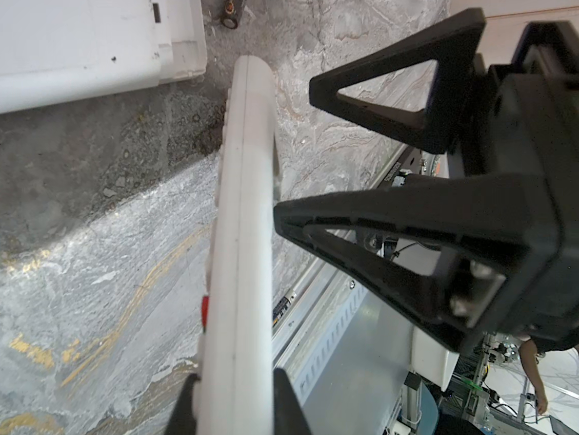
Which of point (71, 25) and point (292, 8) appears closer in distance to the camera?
point (71, 25)

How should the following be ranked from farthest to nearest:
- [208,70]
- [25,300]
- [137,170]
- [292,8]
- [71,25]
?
[292,8]
[208,70]
[137,170]
[25,300]
[71,25]

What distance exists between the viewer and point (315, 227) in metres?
0.13

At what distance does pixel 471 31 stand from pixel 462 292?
0.11 metres

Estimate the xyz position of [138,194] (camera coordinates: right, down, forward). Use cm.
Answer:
(-7.4, -1.0, 15.8)

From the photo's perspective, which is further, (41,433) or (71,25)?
(41,433)

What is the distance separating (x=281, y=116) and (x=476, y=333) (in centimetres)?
16.8

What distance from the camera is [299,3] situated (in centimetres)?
23.3

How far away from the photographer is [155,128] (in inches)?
6.21

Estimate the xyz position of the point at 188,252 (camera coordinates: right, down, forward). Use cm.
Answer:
(-5.9, 1.9, 19.5)

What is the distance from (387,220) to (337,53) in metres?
0.22

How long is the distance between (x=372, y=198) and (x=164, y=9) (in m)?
0.11

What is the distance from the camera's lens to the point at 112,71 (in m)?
0.12

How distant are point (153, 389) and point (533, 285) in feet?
0.60

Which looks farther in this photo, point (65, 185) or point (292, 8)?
point (292, 8)

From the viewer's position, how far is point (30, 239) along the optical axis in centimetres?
12.1

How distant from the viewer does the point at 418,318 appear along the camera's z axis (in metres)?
0.14

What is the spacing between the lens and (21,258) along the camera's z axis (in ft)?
0.39

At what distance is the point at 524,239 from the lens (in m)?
0.10

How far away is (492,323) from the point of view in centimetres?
12.3

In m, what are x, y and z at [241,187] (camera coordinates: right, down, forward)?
(-0.016, -0.009, 0.109)

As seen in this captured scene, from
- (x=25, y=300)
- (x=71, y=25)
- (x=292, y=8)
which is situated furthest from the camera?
(x=292, y=8)

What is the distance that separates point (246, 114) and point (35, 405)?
0.15 m
